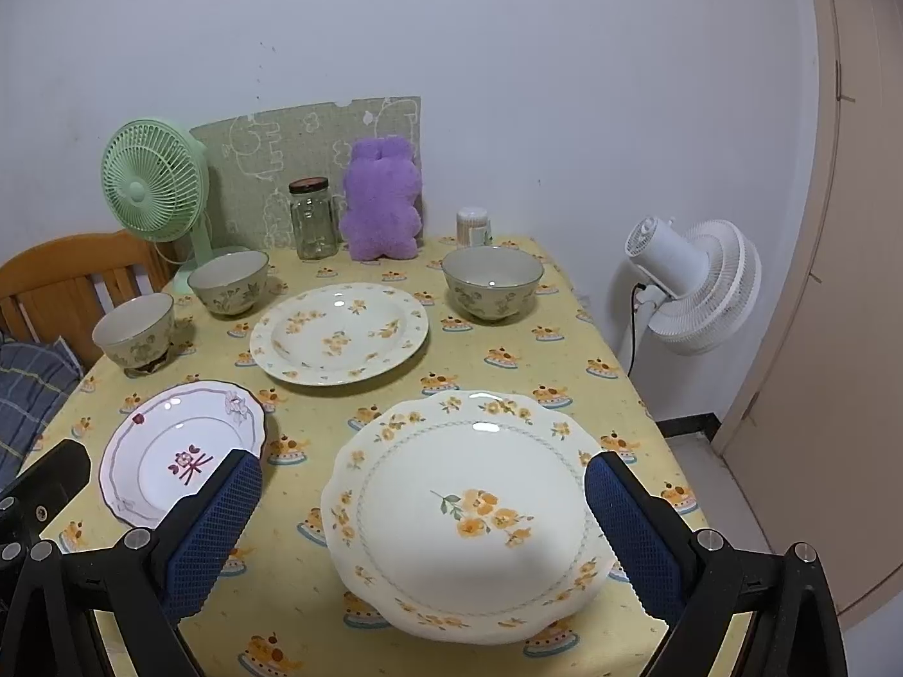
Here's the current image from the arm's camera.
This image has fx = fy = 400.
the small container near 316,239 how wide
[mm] Looks like 73 millimeters.
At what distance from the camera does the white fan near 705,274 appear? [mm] Looks like 583 millimeters.
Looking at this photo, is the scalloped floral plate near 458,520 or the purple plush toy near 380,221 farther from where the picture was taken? The purple plush toy, I'd say.
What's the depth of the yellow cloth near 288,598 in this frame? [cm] The depth is 21.5 centimeters.
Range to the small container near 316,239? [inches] About 26.1 inches.
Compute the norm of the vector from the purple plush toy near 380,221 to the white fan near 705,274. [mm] Best guess: 593 millimeters.
